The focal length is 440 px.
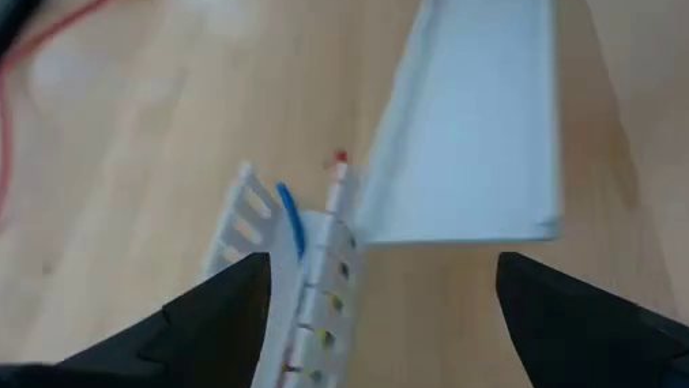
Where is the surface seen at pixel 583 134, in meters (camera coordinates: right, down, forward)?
(0.115, -0.029, 0.209)

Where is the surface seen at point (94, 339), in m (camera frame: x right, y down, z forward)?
(-0.129, 0.075, 0.227)

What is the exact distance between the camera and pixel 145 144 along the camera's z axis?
0.29 meters

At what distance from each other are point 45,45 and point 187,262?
0.30 meters

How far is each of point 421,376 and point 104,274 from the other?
0.598ft

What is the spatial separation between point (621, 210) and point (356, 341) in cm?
12.7

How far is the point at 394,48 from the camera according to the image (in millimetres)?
274

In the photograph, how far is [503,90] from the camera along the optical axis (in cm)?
15.9

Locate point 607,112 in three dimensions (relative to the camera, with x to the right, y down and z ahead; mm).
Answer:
(128, -40, 211)

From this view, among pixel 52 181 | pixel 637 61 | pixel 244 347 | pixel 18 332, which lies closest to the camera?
pixel 244 347

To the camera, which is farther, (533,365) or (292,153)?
(292,153)

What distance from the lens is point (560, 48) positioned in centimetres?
23.9

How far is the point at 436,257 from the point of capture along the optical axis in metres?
0.20

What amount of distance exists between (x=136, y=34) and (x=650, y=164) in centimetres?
37.3

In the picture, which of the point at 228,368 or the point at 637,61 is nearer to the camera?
the point at 228,368

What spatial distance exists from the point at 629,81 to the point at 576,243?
0.09 meters

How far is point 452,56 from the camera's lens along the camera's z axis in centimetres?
18.4

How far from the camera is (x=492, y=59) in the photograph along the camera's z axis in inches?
6.80

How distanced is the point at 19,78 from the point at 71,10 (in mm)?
88

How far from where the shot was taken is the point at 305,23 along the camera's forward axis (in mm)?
310

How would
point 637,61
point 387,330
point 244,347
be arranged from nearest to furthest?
1. point 244,347
2. point 387,330
3. point 637,61

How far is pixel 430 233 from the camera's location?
5.28 inches

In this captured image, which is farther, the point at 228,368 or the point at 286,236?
the point at 286,236
